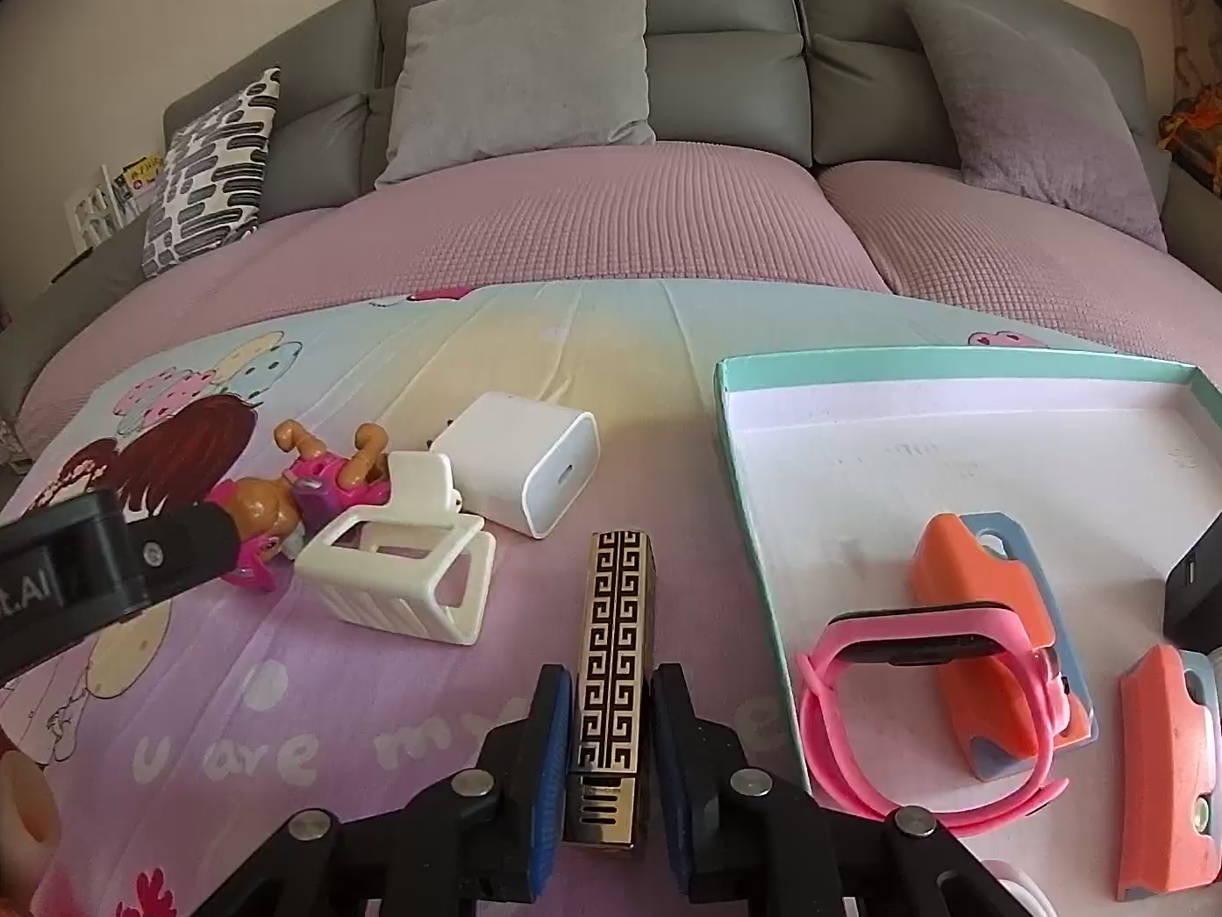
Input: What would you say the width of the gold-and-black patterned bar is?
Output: 0.015 m
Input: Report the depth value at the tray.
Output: 0.177 m
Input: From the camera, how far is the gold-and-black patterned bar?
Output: 0.100 m
